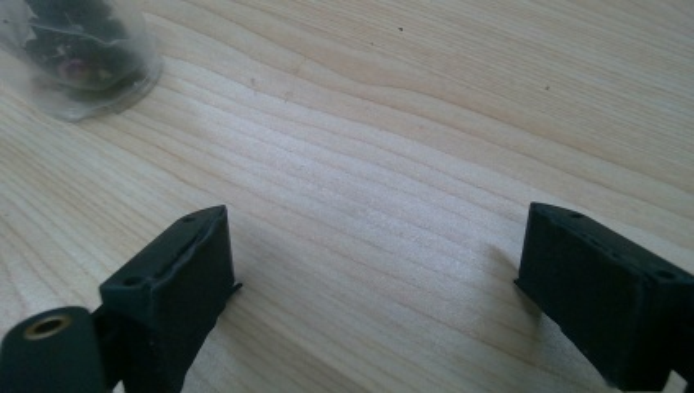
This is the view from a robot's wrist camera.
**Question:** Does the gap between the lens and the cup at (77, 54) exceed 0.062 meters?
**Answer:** Yep.

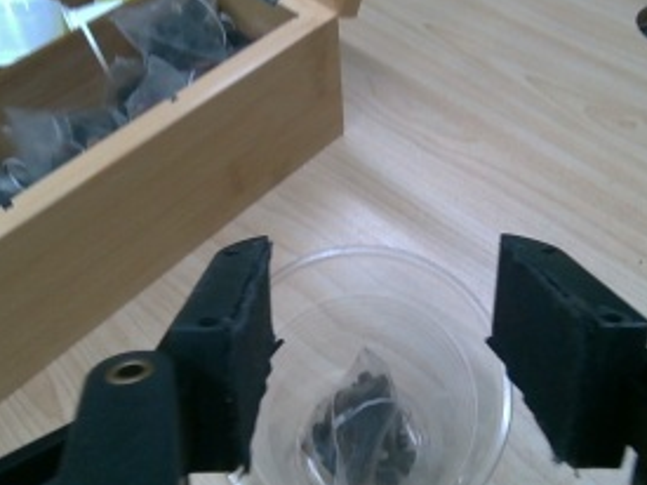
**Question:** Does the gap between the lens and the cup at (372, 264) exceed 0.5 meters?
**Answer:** Nope.

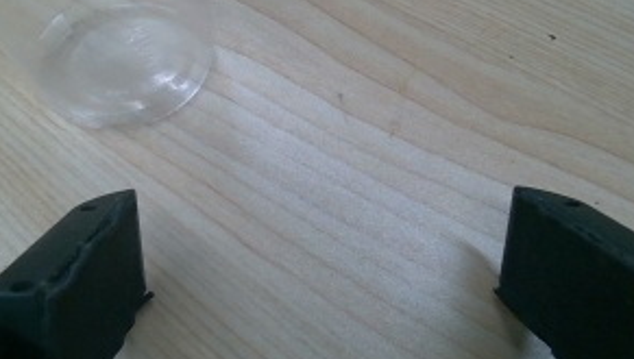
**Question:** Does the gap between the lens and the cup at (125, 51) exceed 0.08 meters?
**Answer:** Yep.

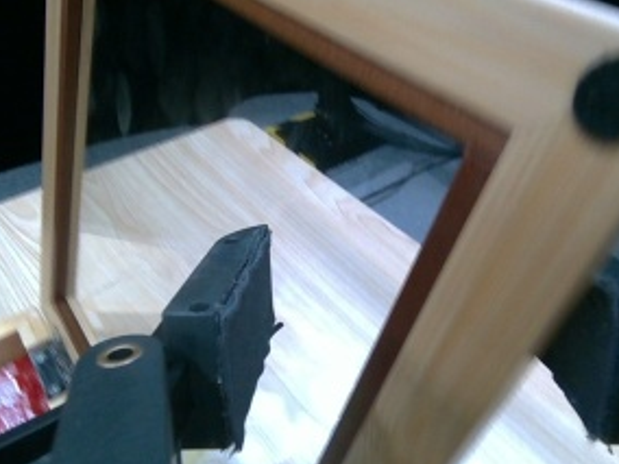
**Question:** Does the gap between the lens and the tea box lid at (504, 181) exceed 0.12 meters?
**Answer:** Nope.

